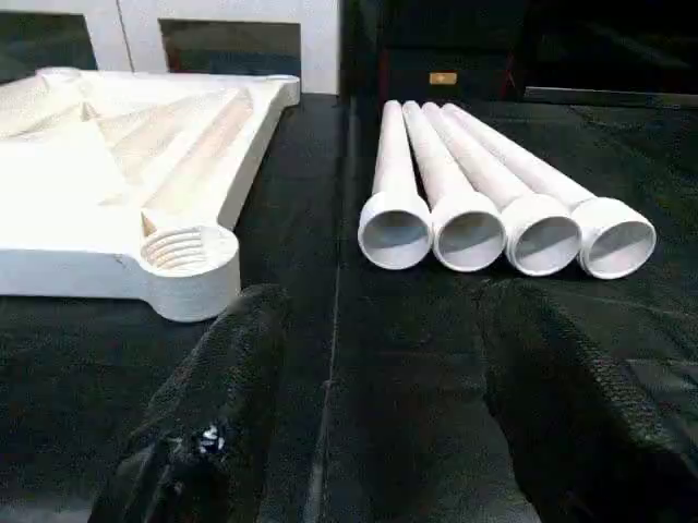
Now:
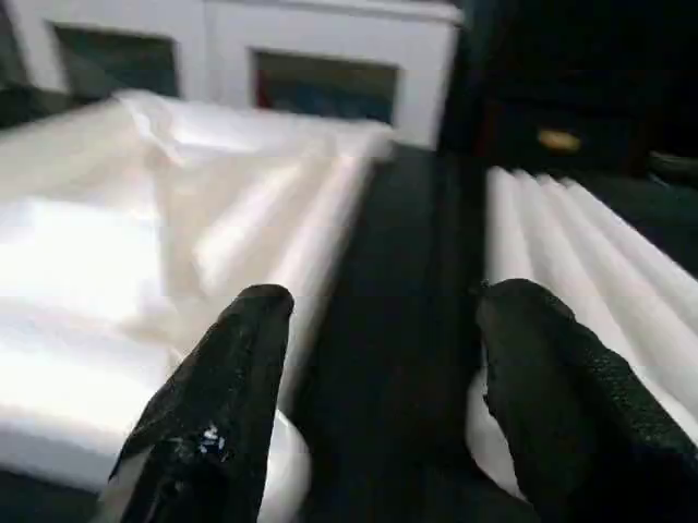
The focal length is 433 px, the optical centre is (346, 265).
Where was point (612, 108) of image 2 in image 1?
[483, 46]
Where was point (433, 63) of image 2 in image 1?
[326, 19]
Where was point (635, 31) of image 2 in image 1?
out of view
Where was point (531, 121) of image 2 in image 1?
[419, 65]
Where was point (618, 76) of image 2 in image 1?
[483, 18]
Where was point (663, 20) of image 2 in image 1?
out of view
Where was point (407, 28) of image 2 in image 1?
out of view
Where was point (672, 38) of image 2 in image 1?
out of view
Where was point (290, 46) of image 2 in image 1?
[195, 14]
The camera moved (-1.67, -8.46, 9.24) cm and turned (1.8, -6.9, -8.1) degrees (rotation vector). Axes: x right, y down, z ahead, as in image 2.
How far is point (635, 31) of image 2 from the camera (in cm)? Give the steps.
Match in image 1: out of view, so can't triangulate
Estimated depth ≈ 59.0 cm
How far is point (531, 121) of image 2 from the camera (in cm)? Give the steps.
Match in image 1: (419, 65)
Lens distortion: small
Without the rotation = (419, 65) rotated by (-1.8, 6.9, 8.1) degrees = (500, 91)
Disparity in x = 500 - 531 = -31 px
Pixels from centre = 500 - 346 = 154 px
Depth = (focal length × move right - pixels from centre × move ahead) / disparity = (433 × (-1.67) - 154 × 9.24) / (-31) = (-723.11 - 1422.96) / (-31) = -2146.07 / (-31) = 69.2 cm
